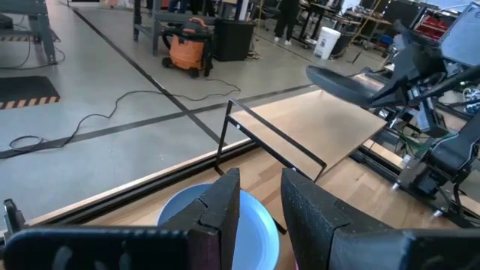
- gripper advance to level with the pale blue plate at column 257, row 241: 23 cm
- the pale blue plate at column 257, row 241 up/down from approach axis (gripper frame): down: 25 cm
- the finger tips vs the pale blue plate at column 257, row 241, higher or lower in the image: higher
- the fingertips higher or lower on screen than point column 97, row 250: higher
